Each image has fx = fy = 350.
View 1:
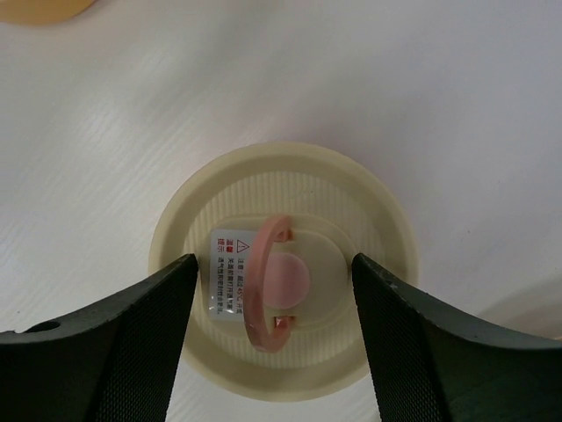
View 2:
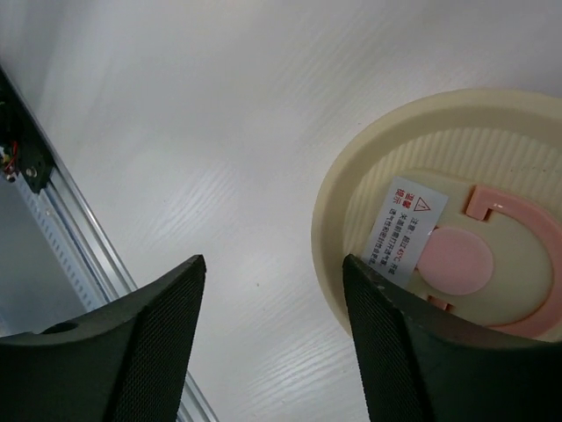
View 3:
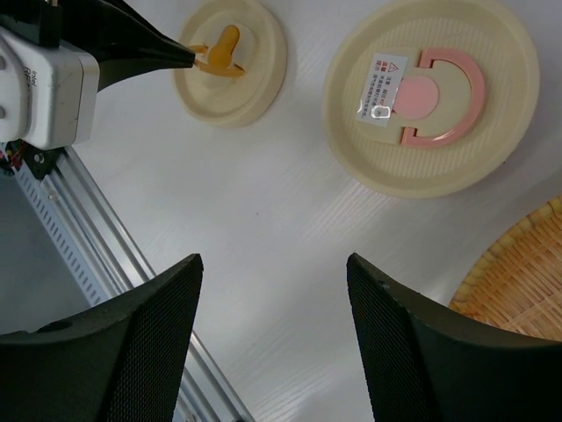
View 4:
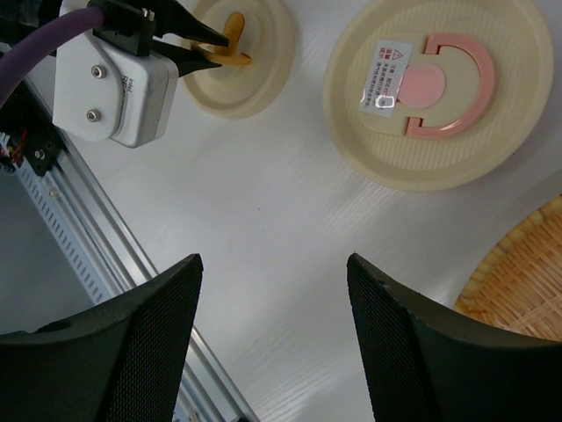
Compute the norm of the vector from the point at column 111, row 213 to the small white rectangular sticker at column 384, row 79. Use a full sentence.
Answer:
The Euclidean distance from the point at column 111, row 213 to the small white rectangular sticker at column 384, row 79 measures 364 mm.
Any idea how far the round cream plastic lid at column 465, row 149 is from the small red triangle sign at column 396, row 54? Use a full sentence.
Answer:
Measured point to point, the round cream plastic lid at column 465, row 149 and the small red triangle sign at column 396, row 54 are 64 mm apart.
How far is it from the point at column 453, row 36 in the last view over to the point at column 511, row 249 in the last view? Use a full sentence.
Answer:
A string stretched from the point at column 453, row 36 in the last view to the point at column 511, row 249 in the last view would measure 126 mm.
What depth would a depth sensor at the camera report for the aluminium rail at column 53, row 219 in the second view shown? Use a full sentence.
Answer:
Along the camera's viewing axis, the aluminium rail at column 53, row 219 in the second view shown is 447 mm out.
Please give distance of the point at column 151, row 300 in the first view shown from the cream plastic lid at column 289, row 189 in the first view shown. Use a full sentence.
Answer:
The actual distance between the point at column 151, row 300 in the first view shown and the cream plastic lid at column 289, row 189 in the first view shown is close to 68 mm.
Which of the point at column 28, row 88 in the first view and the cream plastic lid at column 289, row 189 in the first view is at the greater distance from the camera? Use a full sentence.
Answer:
Comparing how far the point at column 28, row 88 in the first view and the cream plastic lid at column 289, row 189 in the first view are from the camera, the farther is the point at column 28, row 88 in the first view.
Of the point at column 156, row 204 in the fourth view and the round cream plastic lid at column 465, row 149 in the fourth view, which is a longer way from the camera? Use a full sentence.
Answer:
Of the point at column 156, row 204 in the fourth view and the round cream plastic lid at column 465, row 149 in the fourth view, the one farther from the camera is the point at column 156, row 204 in the fourth view.
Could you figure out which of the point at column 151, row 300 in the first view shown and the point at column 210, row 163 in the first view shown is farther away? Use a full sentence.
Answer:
Of the point at column 151, row 300 in the first view shown and the point at column 210, row 163 in the first view shown, the more remote from the camera is the point at column 210, row 163 in the first view shown.
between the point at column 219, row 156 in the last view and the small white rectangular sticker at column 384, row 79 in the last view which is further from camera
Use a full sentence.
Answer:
Ranking the point at column 219, row 156 in the last view and the small white rectangular sticker at column 384, row 79 in the last view by depth, the farther comes out as the point at column 219, row 156 in the last view.
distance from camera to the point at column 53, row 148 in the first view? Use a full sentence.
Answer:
In camera coordinates, the point at column 53, row 148 in the first view has a depth of 204 mm.
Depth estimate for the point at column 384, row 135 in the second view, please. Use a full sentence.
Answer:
The point at column 384, row 135 in the second view is at a depth of 124 mm.
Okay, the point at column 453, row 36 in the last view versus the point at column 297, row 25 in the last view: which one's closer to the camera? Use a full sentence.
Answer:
Between the point at column 453, row 36 in the last view and the point at column 297, row 25 in the last view, the lens is nearest to the point at column 453, row 36 in the last view.
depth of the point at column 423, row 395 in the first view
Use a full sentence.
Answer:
The distance between the lens and the point at column 423, row 395 in the first view is 77 mm.
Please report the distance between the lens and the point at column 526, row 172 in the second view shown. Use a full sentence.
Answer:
The point at column 526, row 172 in the second view shown lies at roughly 107 mm from the camera.
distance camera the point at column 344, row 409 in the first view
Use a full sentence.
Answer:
The point at column 344, row 409 in the first view sits 228 mm from the camera.
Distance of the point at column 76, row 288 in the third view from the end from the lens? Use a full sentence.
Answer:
The range from the camera to the point at column 76, row 288 in the third view from the end is 456 mm.
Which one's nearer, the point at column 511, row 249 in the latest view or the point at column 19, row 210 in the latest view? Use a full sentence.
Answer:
Weighing the point at column 511, row 249 in the latest view against the point at column 19, row 210 in the latest view for camera distance, the nearer is the point at column 511, row 249 in the latest view.
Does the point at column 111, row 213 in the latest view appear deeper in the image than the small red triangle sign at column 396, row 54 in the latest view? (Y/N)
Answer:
Y.
